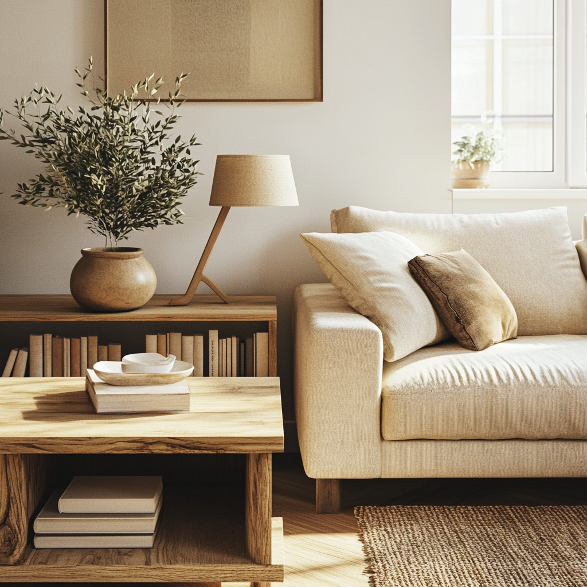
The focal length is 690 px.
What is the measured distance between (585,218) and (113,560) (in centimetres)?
222

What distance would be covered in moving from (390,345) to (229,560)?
2.93ft

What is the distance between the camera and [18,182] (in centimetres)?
290

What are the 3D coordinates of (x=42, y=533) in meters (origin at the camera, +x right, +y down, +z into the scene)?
(-0.57, 0.55, 1.57)

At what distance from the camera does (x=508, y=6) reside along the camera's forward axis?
10.4ft

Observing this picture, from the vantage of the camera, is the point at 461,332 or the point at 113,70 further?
the point at 113,70

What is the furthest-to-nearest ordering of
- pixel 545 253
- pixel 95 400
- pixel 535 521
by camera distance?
pixel 545 253 → pixel 535 521 → pixel 95 400

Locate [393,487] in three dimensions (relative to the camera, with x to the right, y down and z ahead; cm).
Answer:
(35, 67, 240)

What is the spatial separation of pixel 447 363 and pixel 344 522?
0.58m

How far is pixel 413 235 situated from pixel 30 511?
1.67 m

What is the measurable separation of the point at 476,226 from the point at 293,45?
42.3 inches

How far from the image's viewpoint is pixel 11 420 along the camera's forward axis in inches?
61.4

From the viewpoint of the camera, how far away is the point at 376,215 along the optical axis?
269cm

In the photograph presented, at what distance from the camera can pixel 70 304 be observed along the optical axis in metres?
2.67

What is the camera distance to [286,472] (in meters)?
2.62

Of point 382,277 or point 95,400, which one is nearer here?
point 95,400

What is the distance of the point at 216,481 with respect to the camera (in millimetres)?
2053

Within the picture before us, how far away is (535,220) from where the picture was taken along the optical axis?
274 centimetres

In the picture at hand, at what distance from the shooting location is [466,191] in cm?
300

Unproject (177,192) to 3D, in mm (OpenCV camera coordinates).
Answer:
(-410, -355, 2439)

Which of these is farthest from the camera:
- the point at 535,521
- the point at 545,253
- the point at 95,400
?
the point at 545,253

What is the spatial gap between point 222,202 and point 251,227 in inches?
20.6

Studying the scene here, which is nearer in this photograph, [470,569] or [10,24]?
[470,569]
